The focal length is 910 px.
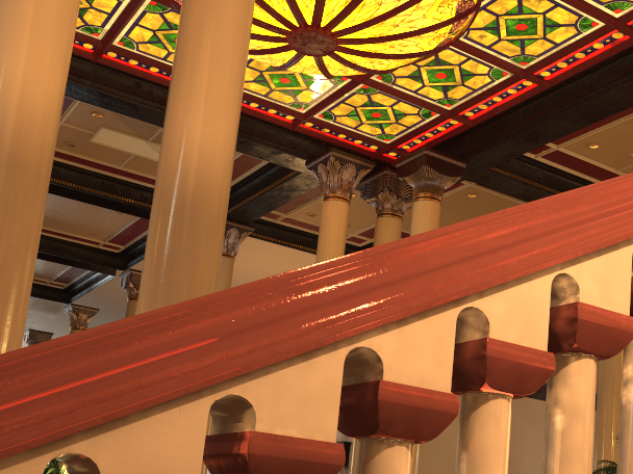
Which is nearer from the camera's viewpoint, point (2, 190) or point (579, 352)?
point (579, 352)

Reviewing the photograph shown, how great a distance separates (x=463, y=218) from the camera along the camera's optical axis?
14.2m

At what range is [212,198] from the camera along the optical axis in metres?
4.27

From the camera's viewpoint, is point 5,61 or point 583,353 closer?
point 583,353

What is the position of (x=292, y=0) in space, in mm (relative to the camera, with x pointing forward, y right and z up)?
(8069, -225, 1983)

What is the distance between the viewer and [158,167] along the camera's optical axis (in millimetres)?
4368

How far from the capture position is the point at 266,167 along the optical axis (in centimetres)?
1299

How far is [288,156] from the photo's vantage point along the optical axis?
11843 mm

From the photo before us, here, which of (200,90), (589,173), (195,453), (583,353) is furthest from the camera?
(589,173)

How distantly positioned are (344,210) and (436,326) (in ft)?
34.8

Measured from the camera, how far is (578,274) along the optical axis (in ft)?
3.39

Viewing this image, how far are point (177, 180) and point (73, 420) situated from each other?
3591 millimetres

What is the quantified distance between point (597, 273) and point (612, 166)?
11.4 m

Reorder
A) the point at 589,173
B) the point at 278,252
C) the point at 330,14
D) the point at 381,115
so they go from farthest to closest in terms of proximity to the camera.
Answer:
the point at 278,252
the point at 589,173
the point at 381,115
the point at 330,14

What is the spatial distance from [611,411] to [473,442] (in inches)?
472

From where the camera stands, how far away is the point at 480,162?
11402mm

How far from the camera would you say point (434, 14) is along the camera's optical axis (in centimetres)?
839

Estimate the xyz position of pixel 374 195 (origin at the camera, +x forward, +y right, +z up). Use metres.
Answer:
(11.97, 0.75, 0.52)

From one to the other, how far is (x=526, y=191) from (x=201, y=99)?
27.7ft

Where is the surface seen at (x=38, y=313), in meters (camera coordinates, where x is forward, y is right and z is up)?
(24.60, -7.43, -2.09)

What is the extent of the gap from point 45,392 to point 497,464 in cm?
48

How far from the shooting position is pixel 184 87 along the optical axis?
4404 mm

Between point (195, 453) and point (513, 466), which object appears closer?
point (195, 453)
